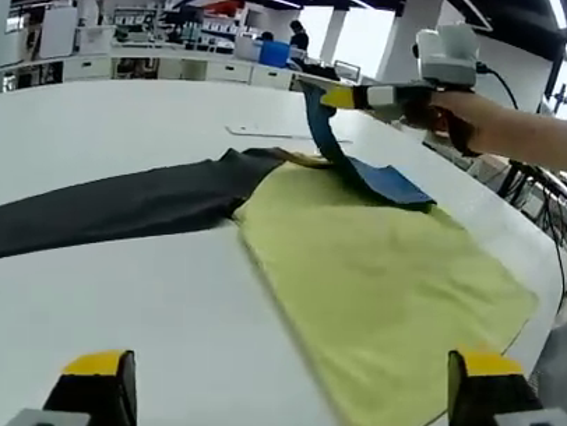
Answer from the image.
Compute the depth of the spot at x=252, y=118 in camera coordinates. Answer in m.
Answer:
0.655
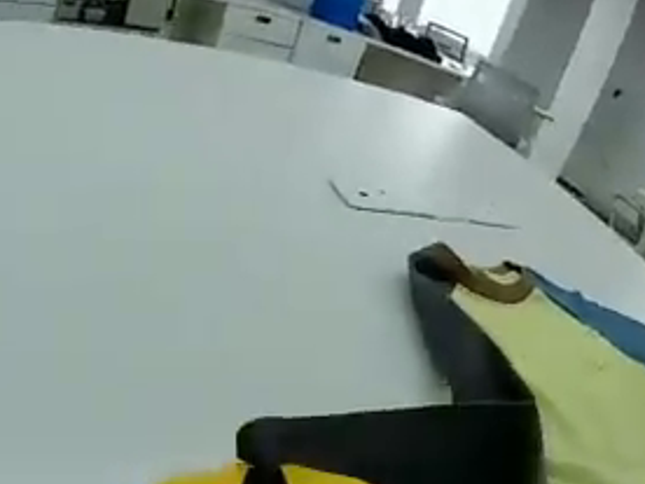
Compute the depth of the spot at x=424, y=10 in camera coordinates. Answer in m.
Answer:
5.914
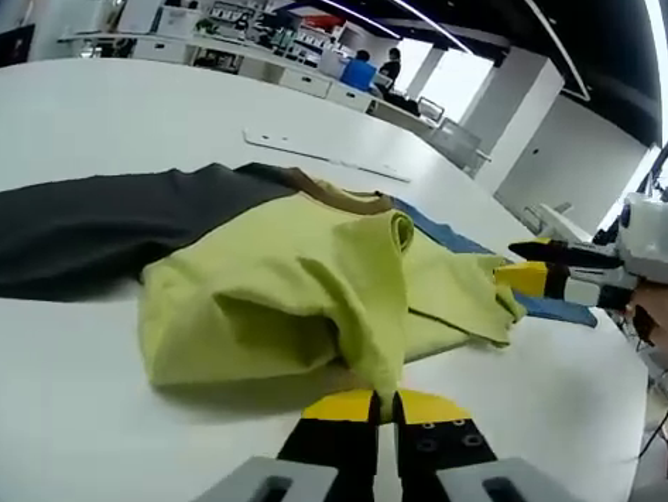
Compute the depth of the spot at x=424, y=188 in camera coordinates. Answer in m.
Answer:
0.519
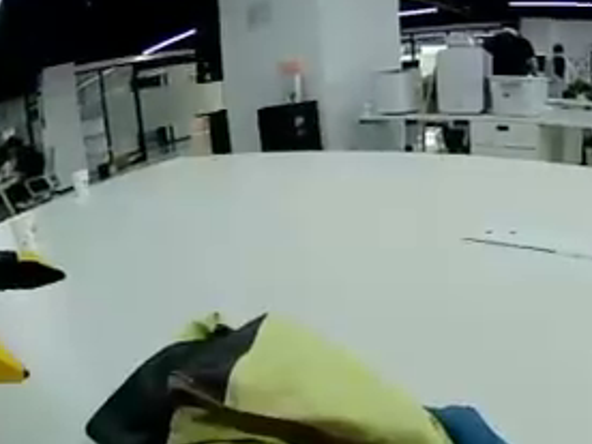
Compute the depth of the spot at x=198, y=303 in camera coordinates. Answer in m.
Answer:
0.489
